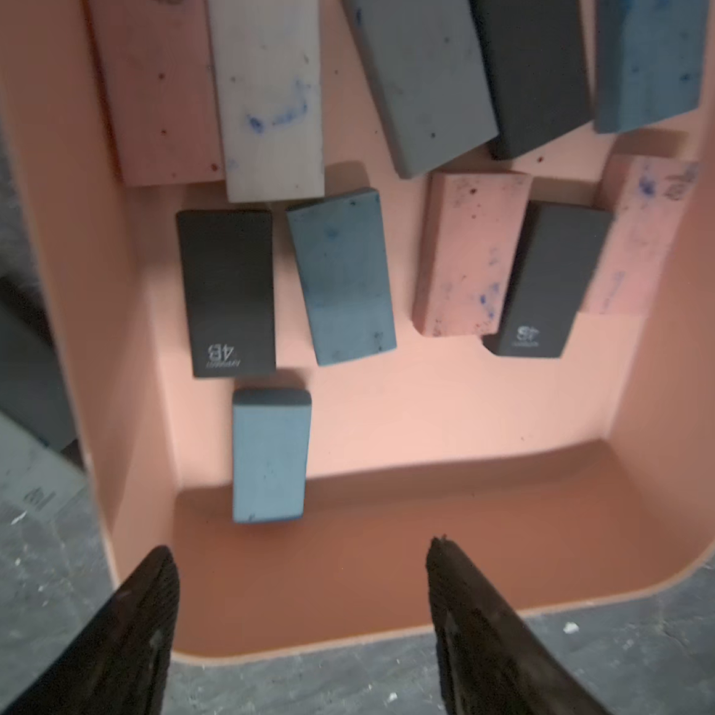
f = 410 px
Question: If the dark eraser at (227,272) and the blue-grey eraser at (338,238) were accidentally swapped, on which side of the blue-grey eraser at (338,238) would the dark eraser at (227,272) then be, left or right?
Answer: right

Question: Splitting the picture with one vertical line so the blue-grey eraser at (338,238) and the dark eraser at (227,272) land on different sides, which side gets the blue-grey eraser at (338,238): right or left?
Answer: right

